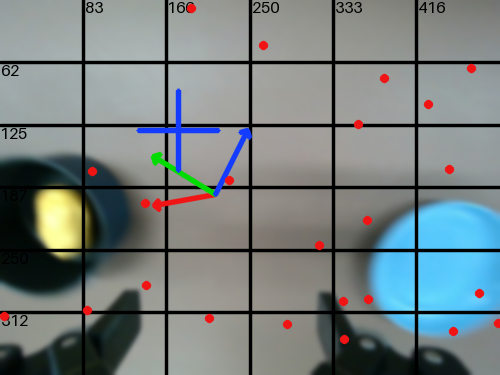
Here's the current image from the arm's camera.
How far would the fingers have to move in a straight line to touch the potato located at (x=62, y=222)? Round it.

The gap from the gripper tips to the potato located at (x=62, y=222) is around 0.31 m.

